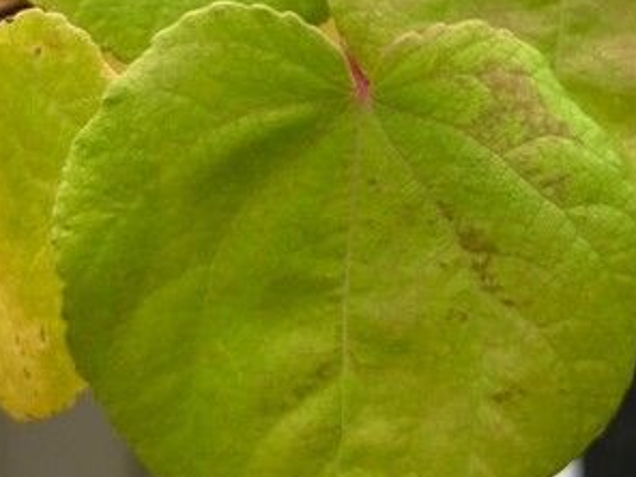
Find the depth of the yellow leaf at pixel (1, 183). Use a full sentence. Answer: Relative to the camera, the yellow leaf at pixel (1, 183) sits at a depth of 0.271 m.
need distance the green leaf at pixel (349, 280) to the yellow leaf at pixel (1, 183)
Use a full sentence. Answer: As the crow flies, the green leaf at pixel (349, 280) to the yellow leaf at pixel (1, 183) is 0.051 m.
